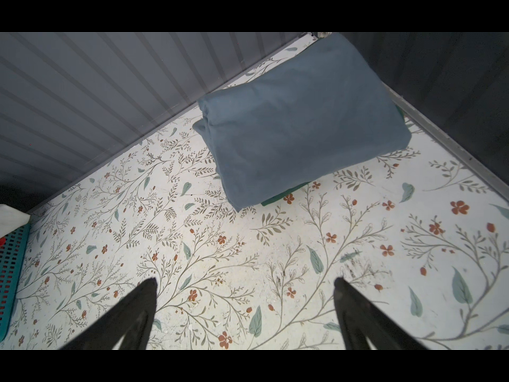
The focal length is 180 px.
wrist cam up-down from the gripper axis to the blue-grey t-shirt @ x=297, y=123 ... Up: 4.9 centimetres
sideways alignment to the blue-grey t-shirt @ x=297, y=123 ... Right: 7.9 centimetres
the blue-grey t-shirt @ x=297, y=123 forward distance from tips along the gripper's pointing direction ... 20.8 centimetres
